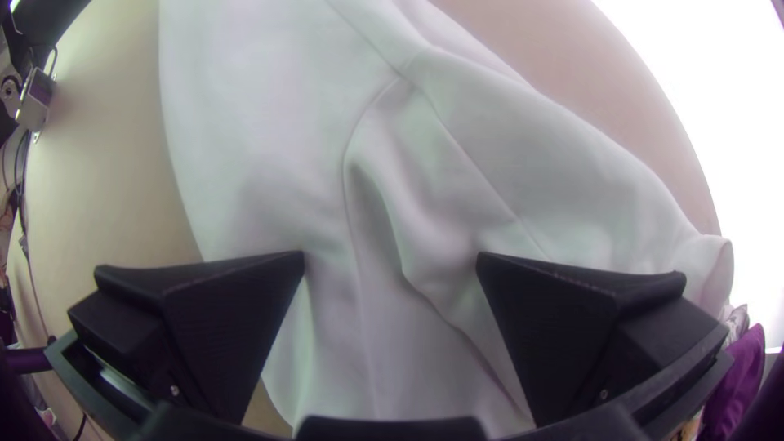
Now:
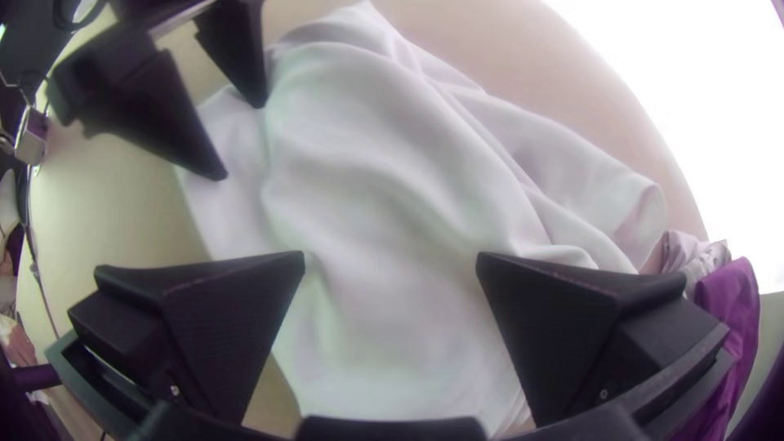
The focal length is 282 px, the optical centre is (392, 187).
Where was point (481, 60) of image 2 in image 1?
[559, 85]
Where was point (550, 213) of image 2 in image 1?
hidden
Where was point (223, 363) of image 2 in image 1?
on the gripper
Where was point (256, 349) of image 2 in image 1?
on the gripper
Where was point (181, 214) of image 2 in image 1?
[175, 228]
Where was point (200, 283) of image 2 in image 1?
on the gripper
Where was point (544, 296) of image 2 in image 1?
on the gripper
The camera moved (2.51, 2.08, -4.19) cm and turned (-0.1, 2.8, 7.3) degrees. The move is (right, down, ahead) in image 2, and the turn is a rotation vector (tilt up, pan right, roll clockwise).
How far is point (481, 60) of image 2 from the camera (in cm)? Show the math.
Same point in image 1: (559, 85)
Lens distortion: too large to triangulate
Depth ≈ 21.2 cm
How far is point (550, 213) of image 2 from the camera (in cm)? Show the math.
Same point in image 1: hidden, so can't triangulate
Depth ≈ 14.6 cm
